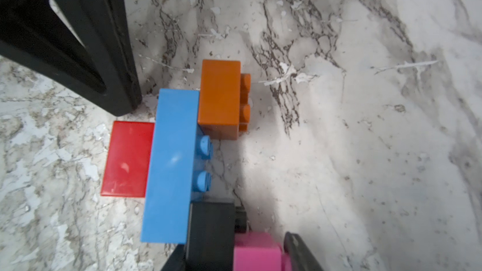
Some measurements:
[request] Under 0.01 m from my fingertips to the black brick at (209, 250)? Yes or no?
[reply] no
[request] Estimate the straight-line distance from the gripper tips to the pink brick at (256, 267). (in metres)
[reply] 0.02 m
